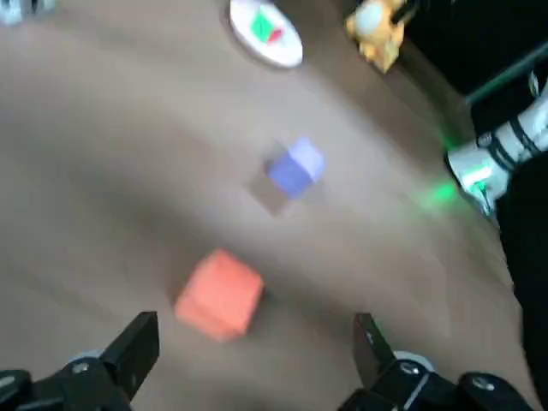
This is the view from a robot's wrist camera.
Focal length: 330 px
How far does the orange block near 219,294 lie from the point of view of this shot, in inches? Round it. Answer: 13 inches
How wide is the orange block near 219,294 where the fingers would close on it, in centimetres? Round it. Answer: 8 centimetres
